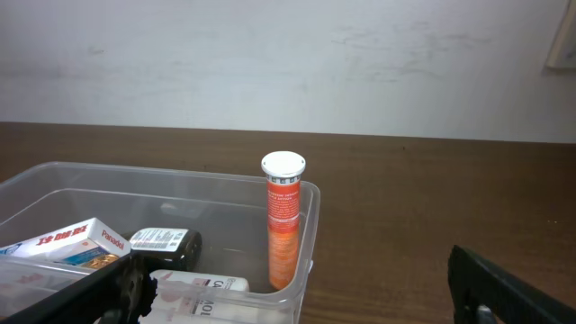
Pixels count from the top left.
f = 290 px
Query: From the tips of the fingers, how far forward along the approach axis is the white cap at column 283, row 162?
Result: 13.7 cm.
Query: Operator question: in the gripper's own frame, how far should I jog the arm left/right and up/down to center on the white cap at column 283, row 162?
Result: 0.3 cm to the left, then 2.6 cm down.
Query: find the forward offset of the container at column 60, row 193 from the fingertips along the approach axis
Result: 21.9 cm.
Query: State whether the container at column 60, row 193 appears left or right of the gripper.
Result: Left.
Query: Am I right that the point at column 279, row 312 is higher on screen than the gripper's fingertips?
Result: Nope.
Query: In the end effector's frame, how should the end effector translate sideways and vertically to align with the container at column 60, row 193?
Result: 26.5 cm to the left, then 10.5 cm down.
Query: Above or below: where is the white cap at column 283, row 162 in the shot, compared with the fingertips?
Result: Above.
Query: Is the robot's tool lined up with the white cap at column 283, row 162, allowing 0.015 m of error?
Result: Nope.
